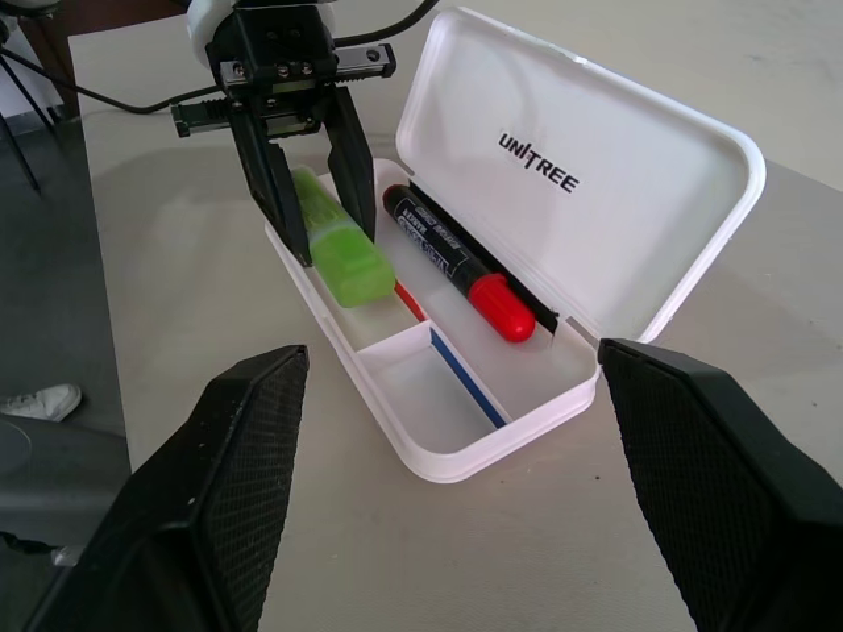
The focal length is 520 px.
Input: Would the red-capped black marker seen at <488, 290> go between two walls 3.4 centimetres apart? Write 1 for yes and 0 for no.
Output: 1
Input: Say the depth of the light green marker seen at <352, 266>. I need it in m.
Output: 0.217 metres
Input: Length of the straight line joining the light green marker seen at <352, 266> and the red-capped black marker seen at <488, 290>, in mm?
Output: 64 millimetres
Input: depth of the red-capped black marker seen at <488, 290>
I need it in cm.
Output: 23.9 centimetres
